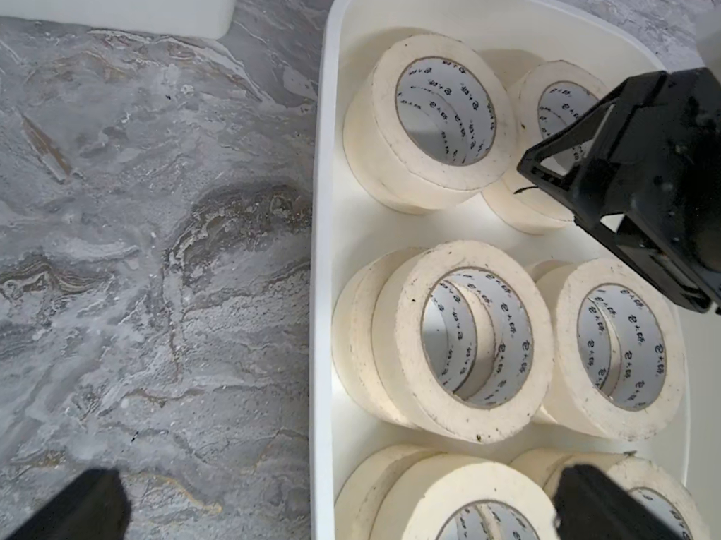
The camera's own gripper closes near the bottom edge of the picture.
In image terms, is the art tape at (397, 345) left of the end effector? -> no
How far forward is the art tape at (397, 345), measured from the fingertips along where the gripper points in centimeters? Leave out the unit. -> 15.4
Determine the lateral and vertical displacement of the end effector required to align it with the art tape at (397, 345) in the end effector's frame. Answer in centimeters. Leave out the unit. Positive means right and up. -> [3.2, -9.2]
